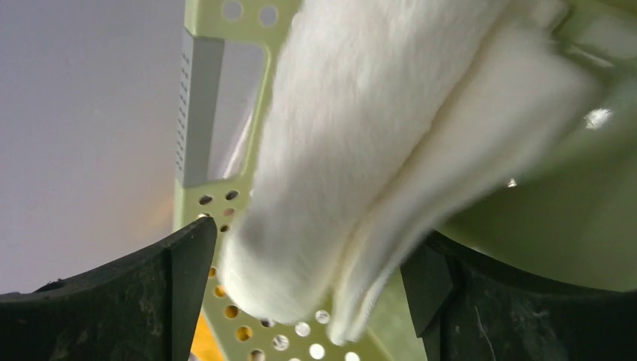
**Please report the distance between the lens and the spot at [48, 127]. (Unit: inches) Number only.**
7.4

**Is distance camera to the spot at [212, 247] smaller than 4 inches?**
No

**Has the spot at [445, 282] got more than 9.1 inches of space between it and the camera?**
No

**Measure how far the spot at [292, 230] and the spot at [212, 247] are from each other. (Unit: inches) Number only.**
1.6

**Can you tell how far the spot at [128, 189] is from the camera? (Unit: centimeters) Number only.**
27.4

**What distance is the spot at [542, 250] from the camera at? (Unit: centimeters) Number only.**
11.7

